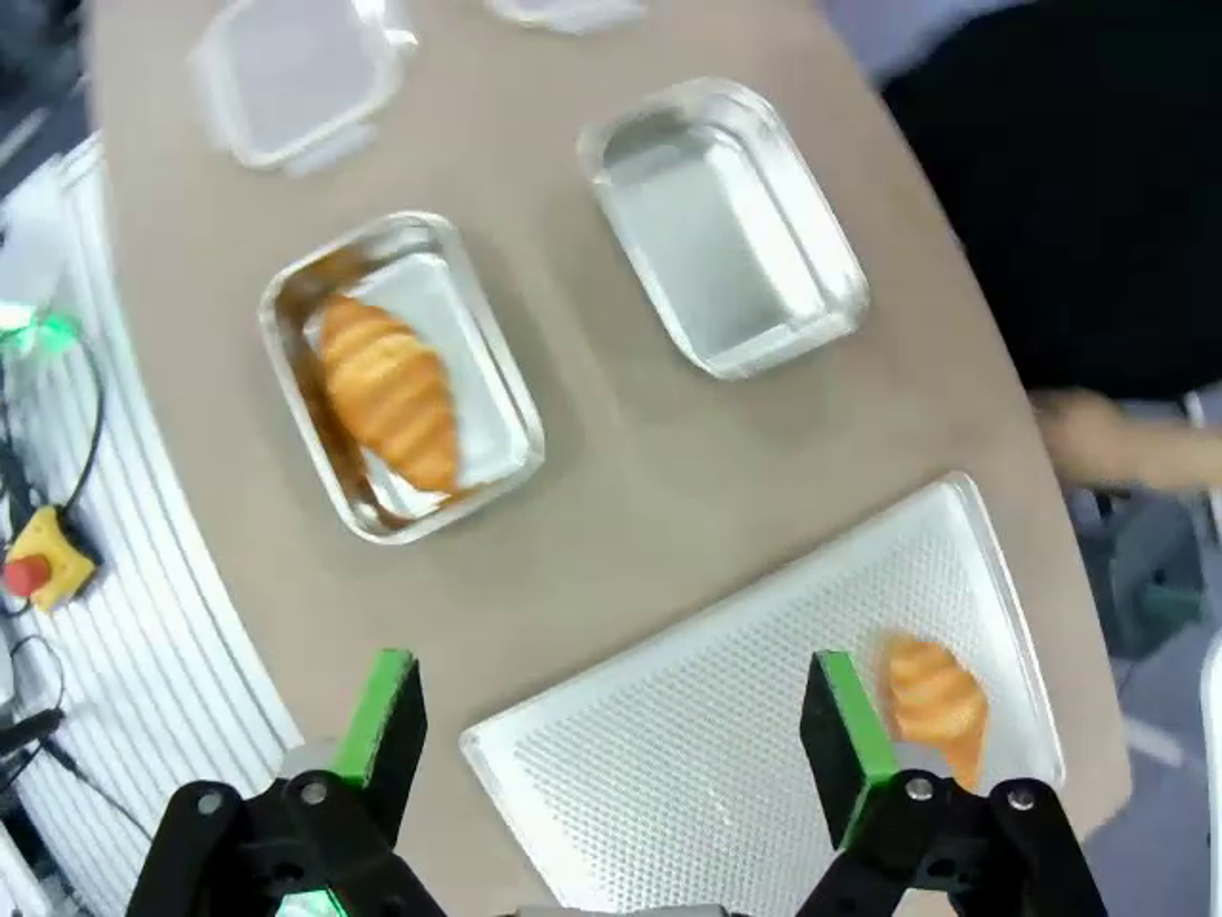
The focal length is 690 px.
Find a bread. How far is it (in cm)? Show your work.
Location: (388, 390)
Opposite edges: (334, 408), (446, 380)
Size in pixels = sqrt((446 - 334)**2 + (408 - 380)**2) = 115 px
True size ~ 7.3 cm
Depth = focal length * true size / size in pixels = 690 * 7.3 / 115 = 43.8 cm
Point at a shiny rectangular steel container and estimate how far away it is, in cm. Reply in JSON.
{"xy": [405, 266], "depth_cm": 43.9}
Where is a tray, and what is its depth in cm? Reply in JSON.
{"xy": [652, 782], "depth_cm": 45.2}
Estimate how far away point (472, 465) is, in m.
0.443
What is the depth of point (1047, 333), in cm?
51.1
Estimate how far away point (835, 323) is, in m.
0.410
